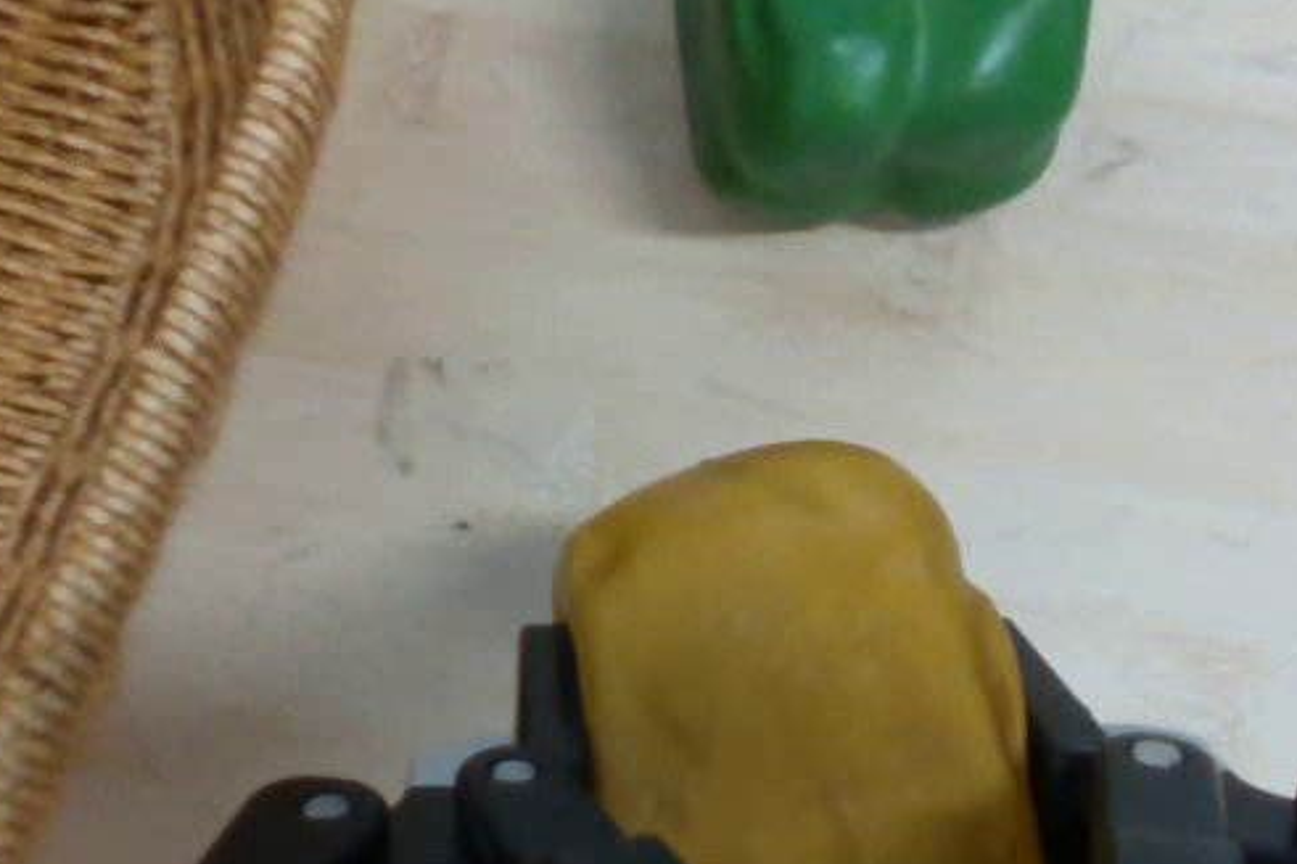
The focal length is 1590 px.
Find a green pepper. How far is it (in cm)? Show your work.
Pixel: (883, 43)
Opposite edges: (682, 58), (1084, 58)
Apparent size = 1084 - 682 = 402 px
Physical size ~ 6.5 cm
Depth = focal length * physical size / apparent size = 1590 * 6.5 / 402 = 25.7 cm
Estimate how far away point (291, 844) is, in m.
0.14
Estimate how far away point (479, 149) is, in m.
0.30
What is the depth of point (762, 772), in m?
0.16
